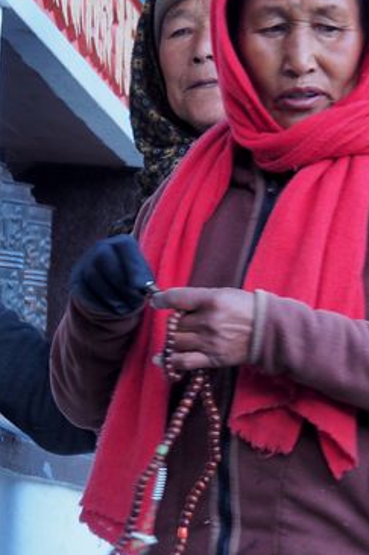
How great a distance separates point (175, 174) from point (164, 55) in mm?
751

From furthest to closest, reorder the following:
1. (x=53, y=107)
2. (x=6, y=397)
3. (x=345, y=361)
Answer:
(x=53, y=107)
(x=6, y=397)
(x=345, y=361)

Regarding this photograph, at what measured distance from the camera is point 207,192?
2.38 metres

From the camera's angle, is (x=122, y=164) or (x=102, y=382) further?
(x=122, y=164)

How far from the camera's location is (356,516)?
2152 mm

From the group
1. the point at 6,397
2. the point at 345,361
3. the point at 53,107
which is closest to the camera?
the point at 345,361

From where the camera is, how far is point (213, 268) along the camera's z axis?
2.32 meters

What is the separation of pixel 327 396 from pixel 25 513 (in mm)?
1220

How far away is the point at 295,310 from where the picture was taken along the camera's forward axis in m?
2.11

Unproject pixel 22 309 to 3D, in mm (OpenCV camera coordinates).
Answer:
(-365, 72, 4027)

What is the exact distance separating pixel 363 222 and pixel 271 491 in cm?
36

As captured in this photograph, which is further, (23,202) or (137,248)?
(23,202)

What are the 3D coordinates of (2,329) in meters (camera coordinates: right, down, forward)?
(-0.33, 0.09, 3.29)

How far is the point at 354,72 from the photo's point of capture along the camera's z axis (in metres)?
2.36

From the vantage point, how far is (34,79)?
3.82 metres

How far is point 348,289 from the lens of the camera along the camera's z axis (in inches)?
86.5

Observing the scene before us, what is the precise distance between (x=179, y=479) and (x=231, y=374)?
15cm

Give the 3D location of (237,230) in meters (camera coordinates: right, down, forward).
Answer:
(0.07, -0.06, 2.34)

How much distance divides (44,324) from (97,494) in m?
1.99

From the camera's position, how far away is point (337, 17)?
2358 mm

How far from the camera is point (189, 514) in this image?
2182mm

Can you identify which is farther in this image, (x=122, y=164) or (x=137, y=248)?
(x=122, y=164)

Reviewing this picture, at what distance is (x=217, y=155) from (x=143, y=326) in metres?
0.27
